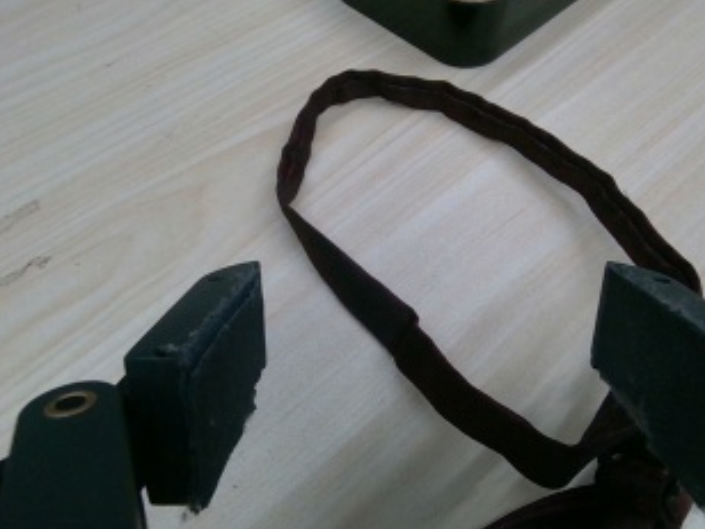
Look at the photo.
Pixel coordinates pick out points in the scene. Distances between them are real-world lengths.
<question>Give me the direct distance from the spot at pixel (x=58, y=95) to the spot at pixel (x=67, y=44).</question>
<answer>approximately 0.036 m</answer>
<question>closer one? the spot at pixel (x=188, y=175) / the spot at pixel (x=236, y=351)</question>
<answer>the spot at pixel (x=236, y=351)</answer>
<question>When you look at this picture and think about how far things are from the camera, which would you say is nearer, the spot at pixel (x=204, y=246) or the spot at pixel (x=92, y=53)?</question>
<answer>the spot at pixel (x=204, y=246)</answer>
<question>ok so the spot at pixel (x=381, y=138) and the spot at pixel (x=67, y=44), which one is further away from the camera in this shot</question>
<answer>the spot at pixel (x=67, y=44)</answer>
<question>Depth to the spot at pixel (x=58, y=95), please.</question>
<answer>approximately 0.225 m</answer>
<question>distance from the spot at pixel (x=236, y=351) to the spot at pixel (x=188, y=175)?</question>
<answer>approximately 0.130 m</answer>
<question>How far is the spot at pixel (x=92, y=53) away from the spot at pixel (x=381, y=138)?</question>
<answer>approximately 0.146 m</answer>
